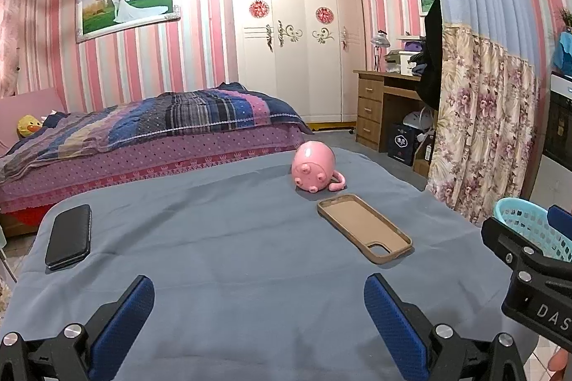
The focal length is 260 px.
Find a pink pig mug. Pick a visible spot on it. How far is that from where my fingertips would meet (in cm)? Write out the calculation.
Where the fingertips would meet: at (256, 272), depth ≈ 13.1 cm
Pink pig mug: at (314, 161), depth ≈ 41.7 cm
Forward = object depth - fingertip depth = 41.7 - 13.1 = 28.6 cm
Right of the fingertips ≈ 9.5 cm
Down from the fingertips ≈ -10.8 cm
Distance = √(forward² + right² + down²) = √(28.6² + 9.5² + (-10.8)²) = 32.0 cm
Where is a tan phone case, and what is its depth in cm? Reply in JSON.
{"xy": [351, 216], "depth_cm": 36.2}
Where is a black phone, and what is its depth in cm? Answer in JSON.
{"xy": [68, 246], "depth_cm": 30.9}
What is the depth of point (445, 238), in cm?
29.9
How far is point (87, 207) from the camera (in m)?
0.398
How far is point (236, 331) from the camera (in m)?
0.215
